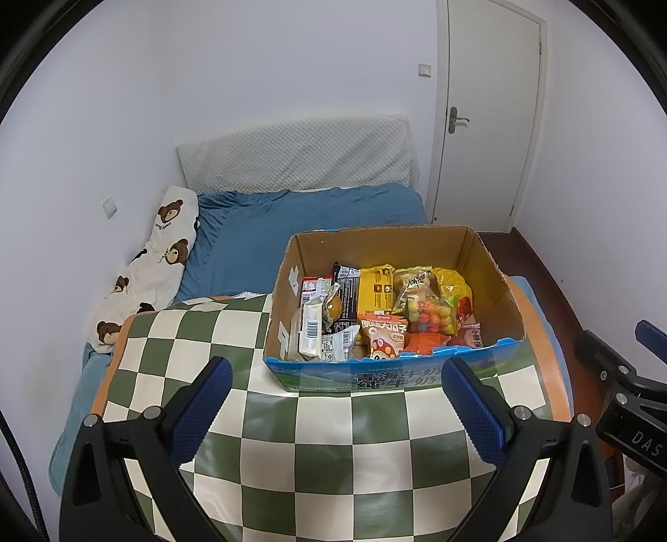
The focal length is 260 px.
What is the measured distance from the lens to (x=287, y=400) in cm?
33.7

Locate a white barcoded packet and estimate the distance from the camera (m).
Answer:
(311,329), 0.356 m

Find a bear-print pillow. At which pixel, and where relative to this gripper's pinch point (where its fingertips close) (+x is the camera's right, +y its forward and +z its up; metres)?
[154, 259], offset (-0.846, 0.858, 0.173)

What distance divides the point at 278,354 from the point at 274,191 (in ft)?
4.57

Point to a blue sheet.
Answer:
[300,225]

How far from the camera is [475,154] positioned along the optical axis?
1.48m

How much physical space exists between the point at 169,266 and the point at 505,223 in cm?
259.5

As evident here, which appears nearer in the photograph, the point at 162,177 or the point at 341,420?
the point at 341,420

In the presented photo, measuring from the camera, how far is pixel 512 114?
1.20 metres

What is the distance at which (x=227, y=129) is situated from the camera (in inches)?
48.70

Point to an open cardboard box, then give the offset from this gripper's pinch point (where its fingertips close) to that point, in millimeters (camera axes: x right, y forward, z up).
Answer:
[492,267], offset (248, 221, 68)

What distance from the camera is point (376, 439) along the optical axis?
0.29 meters

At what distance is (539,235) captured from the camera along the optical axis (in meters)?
1.65

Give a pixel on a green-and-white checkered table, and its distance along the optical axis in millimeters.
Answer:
(317,442), 298 millimeters

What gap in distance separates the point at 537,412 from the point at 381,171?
4.955ft

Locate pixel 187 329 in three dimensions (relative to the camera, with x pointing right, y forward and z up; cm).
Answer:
(-25.8, 39.4, -7.3)

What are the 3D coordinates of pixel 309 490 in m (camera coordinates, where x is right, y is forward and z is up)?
(-0.032, 0.253, -0.257)

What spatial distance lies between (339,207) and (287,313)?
1059mm

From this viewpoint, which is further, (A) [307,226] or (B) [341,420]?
(A) [307,226]

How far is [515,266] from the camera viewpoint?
173.0 cm

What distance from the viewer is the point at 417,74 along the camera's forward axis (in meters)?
1.07

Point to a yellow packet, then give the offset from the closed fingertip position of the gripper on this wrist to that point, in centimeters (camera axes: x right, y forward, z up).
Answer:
[375,288], offset (6.7, 29.1, 3.5)

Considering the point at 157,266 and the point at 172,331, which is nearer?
the point at 172,331
